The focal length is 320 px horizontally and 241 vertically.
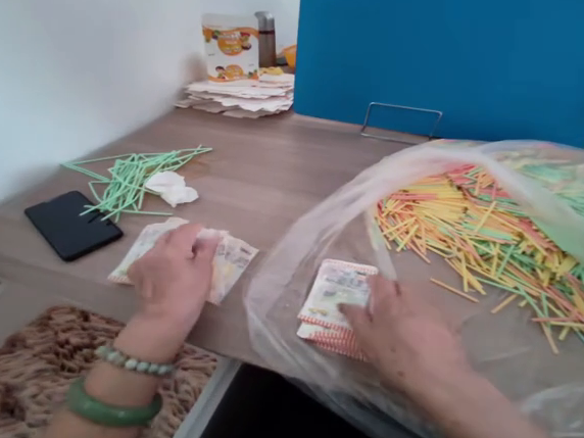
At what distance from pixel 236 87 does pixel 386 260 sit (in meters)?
0.65

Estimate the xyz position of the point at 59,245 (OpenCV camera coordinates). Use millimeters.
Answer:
(-317, 45, 457)

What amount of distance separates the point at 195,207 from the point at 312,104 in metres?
0.41

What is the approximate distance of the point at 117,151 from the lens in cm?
63.6

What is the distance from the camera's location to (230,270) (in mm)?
421

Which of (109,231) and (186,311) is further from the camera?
(109,231)

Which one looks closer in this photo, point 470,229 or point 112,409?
point 112,409

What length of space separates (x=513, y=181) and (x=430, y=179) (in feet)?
0.38

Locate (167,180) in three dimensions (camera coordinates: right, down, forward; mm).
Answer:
(-206, -88, 531)

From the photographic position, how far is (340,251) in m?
0.44

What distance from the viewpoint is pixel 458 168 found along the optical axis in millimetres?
474

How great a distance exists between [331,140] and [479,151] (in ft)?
0.97

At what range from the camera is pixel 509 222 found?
0.42 meters

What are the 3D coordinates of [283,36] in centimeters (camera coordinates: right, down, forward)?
(-2.8, -76.5, 92.4)

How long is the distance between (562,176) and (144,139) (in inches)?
29.83

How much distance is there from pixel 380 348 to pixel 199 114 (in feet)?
2.42

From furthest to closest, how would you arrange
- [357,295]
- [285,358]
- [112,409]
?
[357,295] > [285,358] > [112,409]

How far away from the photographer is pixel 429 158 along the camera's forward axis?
448 millimetres

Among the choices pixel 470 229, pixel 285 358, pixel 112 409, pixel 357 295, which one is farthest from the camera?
pixel 470 229

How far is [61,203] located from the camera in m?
0.51

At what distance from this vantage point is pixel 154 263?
330mm

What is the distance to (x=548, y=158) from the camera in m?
0.50
